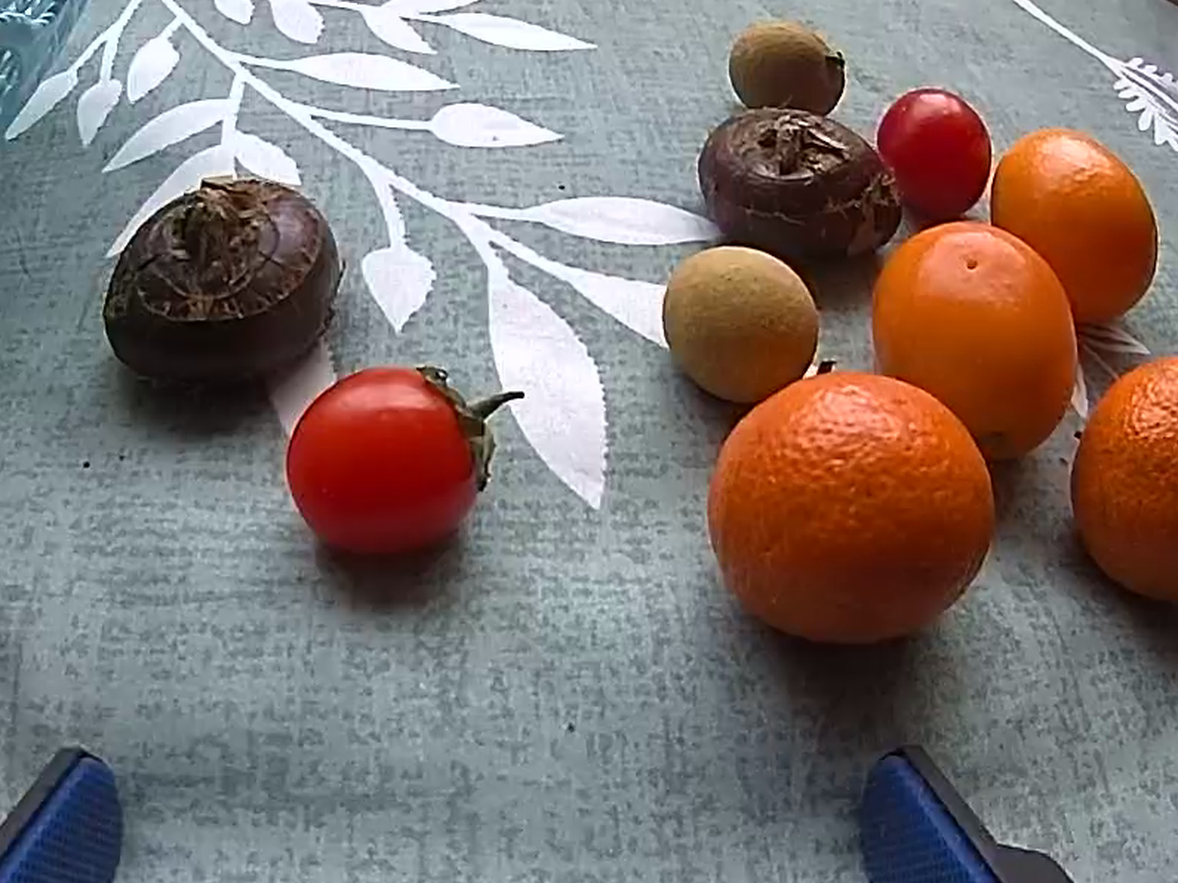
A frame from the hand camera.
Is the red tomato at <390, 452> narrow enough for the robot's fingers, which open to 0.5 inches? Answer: no
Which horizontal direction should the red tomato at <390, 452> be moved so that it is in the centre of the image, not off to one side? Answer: right
